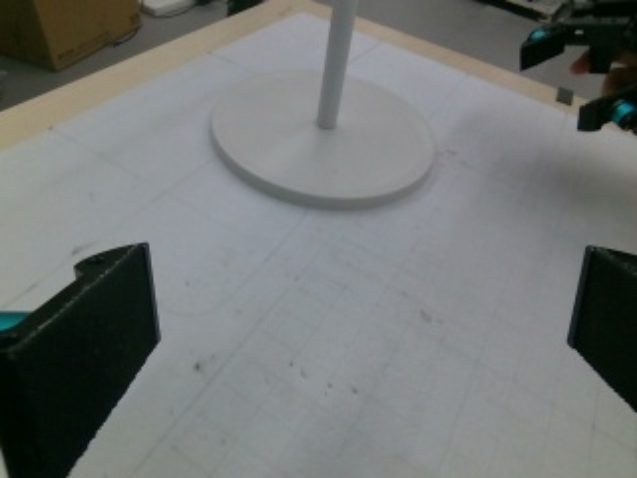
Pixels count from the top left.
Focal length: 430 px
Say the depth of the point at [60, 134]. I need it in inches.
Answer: approx. 14.1 inches
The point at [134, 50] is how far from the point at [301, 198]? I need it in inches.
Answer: approx. 67.4 inches
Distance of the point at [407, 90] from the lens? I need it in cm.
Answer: approx. 49.9 centimetres
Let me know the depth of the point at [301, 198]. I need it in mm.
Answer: approx. 337 millimetres
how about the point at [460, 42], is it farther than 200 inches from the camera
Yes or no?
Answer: no
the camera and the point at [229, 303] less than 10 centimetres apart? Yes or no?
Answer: no
